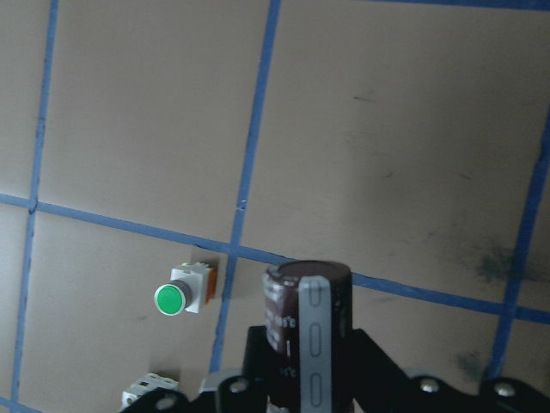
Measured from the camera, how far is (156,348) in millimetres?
410

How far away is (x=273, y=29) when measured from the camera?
14.09 inches

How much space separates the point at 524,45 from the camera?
31.0 cm

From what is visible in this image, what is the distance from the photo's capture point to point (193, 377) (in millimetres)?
401

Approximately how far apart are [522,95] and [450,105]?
2.10 inches

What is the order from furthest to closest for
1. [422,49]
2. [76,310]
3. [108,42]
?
[76,310]
[108,42]
[422,49]

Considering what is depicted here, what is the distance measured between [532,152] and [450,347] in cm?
17.3

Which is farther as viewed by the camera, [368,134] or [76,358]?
[76,358]

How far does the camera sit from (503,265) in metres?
0.324

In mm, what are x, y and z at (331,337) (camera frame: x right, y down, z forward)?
(16, 41, 123)

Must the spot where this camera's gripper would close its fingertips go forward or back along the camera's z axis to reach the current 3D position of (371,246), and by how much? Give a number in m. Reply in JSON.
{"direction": "forward", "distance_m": 0.189}

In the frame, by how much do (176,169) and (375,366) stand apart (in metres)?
0.310

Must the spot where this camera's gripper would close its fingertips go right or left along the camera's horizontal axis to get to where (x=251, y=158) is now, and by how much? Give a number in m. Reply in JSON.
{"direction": "left", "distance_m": 0.037}

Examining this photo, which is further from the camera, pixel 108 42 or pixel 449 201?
pixel 108 42

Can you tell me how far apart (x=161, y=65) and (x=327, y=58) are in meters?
0.163

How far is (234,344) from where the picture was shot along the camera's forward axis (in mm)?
387

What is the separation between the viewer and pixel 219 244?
384 mm

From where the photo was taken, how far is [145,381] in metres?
0.409

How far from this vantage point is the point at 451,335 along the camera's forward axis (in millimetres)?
338

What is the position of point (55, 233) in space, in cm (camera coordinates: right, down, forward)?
(-24.3, 3.0, 43.2)

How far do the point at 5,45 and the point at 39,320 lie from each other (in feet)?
1.006

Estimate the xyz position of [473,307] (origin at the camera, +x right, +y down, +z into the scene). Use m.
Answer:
(0.162, 0.085, 0.332)

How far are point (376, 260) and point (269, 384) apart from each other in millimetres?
241

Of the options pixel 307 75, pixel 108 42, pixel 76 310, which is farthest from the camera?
pixel 76 310

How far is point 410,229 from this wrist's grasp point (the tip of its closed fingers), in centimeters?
21.0

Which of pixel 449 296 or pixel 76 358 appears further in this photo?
pixel 76 358

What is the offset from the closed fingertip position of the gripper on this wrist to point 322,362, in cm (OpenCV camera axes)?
(0.2, -1.0, -3.8)
